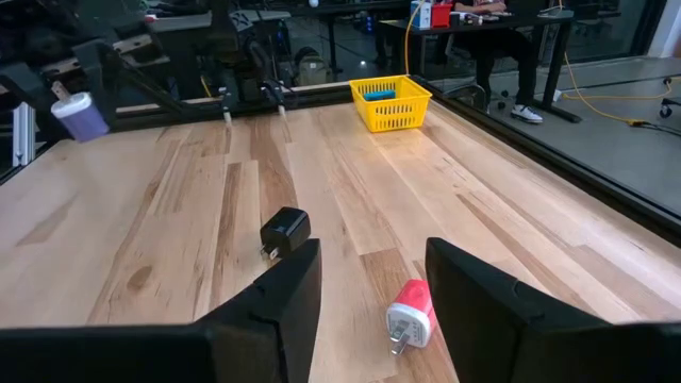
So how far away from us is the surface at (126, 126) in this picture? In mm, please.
Estimated at 692 millimetres.
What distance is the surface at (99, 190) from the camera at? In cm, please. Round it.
Roughly 48 centimetres.
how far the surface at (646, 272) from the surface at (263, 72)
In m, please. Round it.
Looks like 0.64 metres.
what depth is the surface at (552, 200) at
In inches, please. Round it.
I'd say 15 inches.
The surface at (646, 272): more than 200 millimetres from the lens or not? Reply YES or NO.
YES
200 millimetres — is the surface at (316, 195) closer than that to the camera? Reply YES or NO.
NO
